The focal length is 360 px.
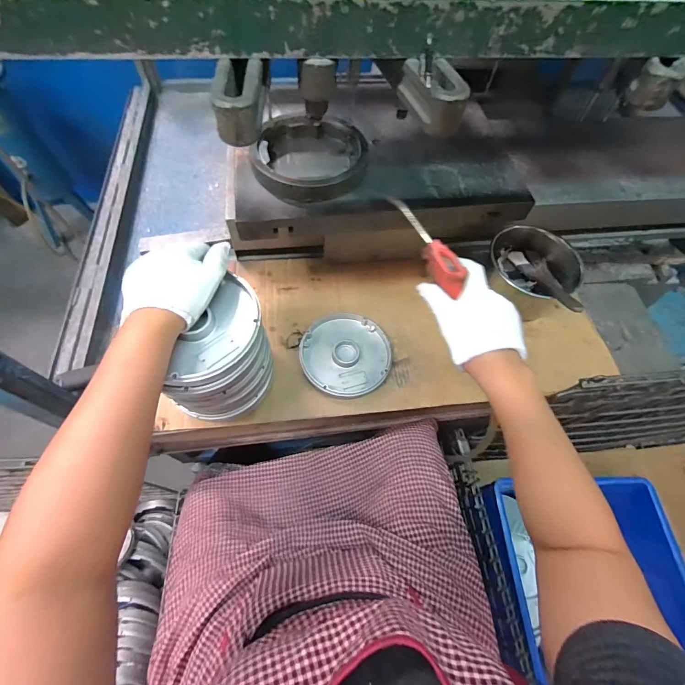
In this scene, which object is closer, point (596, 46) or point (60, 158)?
point (596, 46)

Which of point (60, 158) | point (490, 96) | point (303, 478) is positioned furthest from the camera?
point (60, 158)

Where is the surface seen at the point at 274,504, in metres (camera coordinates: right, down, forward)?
(-0.127, 0.304, 0.666)

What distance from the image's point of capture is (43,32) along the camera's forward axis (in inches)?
8.74

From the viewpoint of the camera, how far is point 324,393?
0.527 metres

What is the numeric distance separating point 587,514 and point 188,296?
1.451ft

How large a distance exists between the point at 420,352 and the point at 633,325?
421mm

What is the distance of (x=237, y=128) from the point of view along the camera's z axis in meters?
0.234

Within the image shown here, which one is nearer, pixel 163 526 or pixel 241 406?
pixel 241 406

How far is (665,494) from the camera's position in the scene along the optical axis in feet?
4.224

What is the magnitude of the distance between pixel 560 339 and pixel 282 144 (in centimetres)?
56.0

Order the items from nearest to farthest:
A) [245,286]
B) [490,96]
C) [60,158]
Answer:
1. [245,286]
2. [490,96]
3. [60,158]

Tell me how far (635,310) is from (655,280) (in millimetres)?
108

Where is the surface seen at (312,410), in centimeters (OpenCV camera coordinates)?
(-4.4, 10.0, 52.5)

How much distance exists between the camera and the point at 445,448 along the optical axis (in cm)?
92.5

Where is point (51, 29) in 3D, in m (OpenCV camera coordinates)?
(-0.181, -0.195, 0.221)

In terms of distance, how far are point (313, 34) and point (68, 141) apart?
67.69 inches

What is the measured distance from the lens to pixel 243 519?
2.058ft

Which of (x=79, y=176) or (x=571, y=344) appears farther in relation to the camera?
(x=79, y=176)

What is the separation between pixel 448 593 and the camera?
482 mm

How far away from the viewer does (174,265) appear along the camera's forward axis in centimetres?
37.2

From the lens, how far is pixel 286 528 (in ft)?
1.984

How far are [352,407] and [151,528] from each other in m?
0.613
